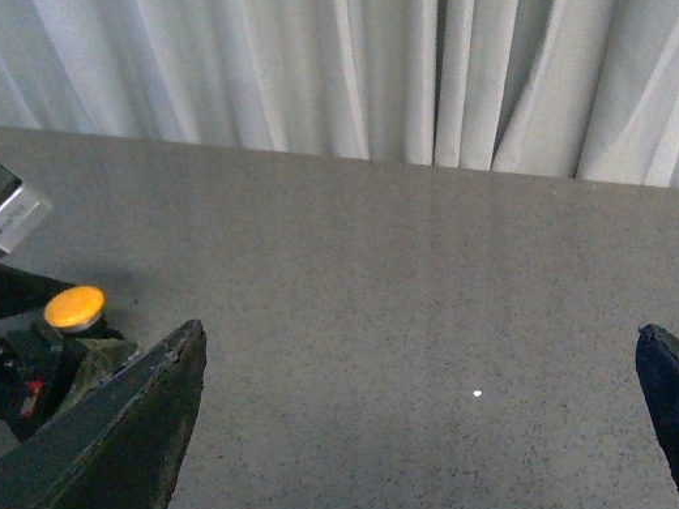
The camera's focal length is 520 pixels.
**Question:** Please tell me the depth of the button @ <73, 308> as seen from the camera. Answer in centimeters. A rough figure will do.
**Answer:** ~35 cm.

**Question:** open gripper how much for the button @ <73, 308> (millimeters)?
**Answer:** ~38 mm.

